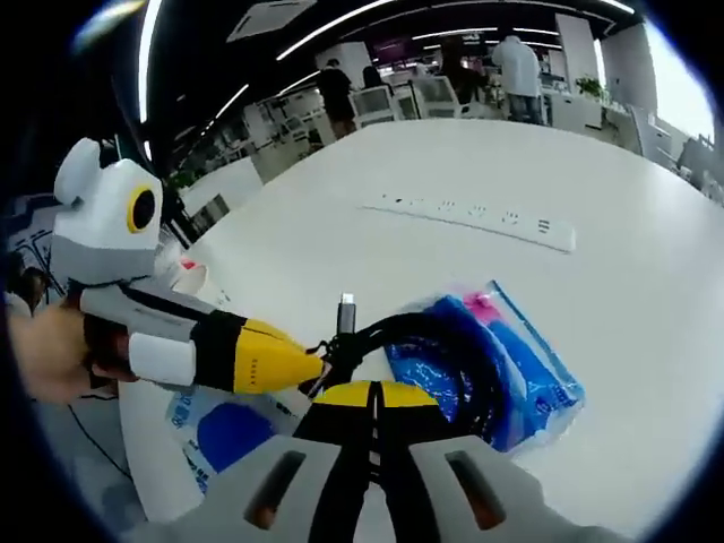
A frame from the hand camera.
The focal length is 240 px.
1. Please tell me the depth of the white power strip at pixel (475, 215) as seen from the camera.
260 millimetres.
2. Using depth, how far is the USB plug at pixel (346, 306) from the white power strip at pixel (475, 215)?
203 millimetres.
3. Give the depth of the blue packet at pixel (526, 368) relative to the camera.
129 millimetres.
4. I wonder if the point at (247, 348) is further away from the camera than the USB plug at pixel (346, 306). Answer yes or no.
No.
